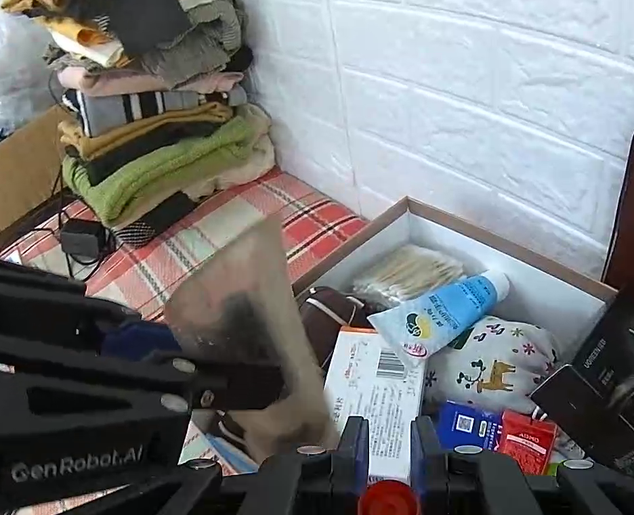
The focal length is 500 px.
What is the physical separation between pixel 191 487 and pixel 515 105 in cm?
36.9

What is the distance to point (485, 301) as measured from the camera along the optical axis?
37.8 centimetres

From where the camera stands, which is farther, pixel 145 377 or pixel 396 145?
pixel 396 145

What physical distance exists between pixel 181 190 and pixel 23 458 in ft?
2.116

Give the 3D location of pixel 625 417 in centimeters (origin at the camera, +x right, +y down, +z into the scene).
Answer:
(17.3, 8.9, 23.7)

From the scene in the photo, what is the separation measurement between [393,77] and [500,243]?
19.2 cm

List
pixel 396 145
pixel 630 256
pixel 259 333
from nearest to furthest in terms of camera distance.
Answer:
pixel 259 333 < pixel 630 256 < pixel 396 145

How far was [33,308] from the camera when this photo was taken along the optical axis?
0.147 meters

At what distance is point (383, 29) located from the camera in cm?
43.4

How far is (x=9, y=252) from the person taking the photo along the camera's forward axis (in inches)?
28.39

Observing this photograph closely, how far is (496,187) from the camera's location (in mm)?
429

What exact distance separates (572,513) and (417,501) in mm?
32

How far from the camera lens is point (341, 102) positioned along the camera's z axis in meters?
0.553

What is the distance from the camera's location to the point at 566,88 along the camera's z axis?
0.315 metres

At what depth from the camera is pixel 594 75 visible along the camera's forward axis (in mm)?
290

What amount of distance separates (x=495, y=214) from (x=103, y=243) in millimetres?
564

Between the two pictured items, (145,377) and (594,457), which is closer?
(145,377)

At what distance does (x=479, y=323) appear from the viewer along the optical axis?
36.4 centimetres

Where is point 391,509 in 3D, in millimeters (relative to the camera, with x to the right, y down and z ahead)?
(14, 51, 93)

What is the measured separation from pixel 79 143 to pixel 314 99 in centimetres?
31.9

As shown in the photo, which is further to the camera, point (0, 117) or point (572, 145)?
point (0, 117)

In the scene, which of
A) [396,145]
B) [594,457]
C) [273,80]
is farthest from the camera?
[273,80]

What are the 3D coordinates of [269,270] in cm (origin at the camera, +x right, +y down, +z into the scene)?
(-1.7, 0.4, 17.9)
